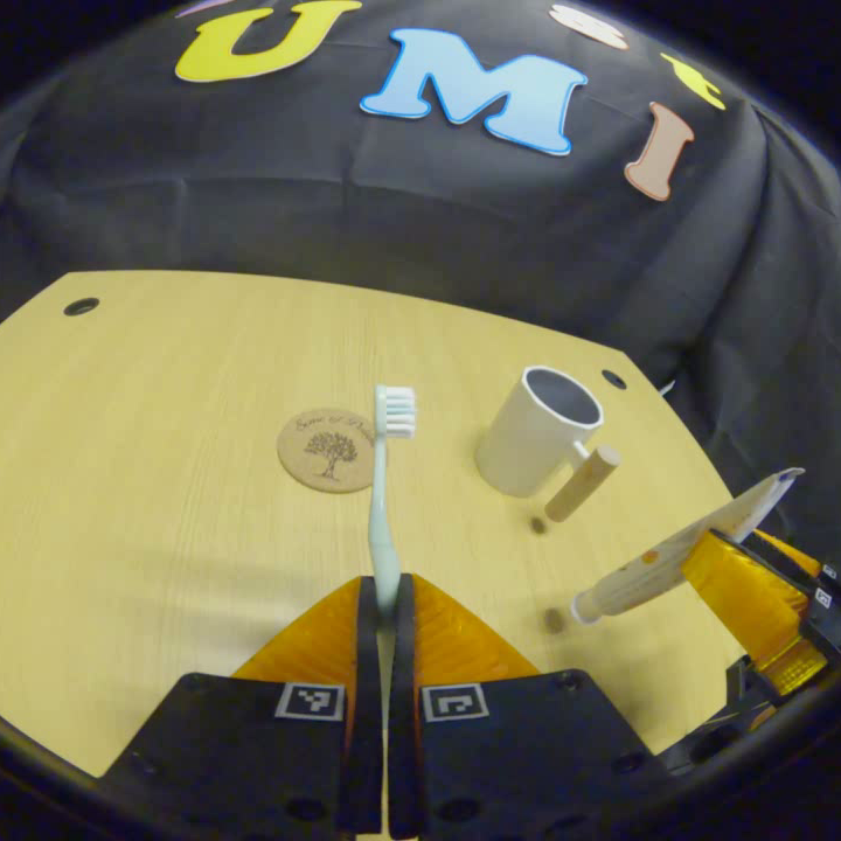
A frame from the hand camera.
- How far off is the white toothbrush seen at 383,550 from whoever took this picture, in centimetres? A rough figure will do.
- The depth of the white toothbrush seen at 383,550 is 14 centimetres.
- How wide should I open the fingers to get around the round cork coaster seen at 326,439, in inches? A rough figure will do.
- To grasp the round cork coaster seen at 326,439, the gripper must open about 4 inches.
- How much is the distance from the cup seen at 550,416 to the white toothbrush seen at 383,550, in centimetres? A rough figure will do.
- The white toothbrush seen at 383,550 lies at a distance from the cup seen at 550,416 of about 20 centimetres.
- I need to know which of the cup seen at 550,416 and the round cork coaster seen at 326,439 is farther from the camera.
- When the cup seen at 550,416 and the round cork coaster seen at 326,439 are compared by camera distance, the farther is the round cork coaster.
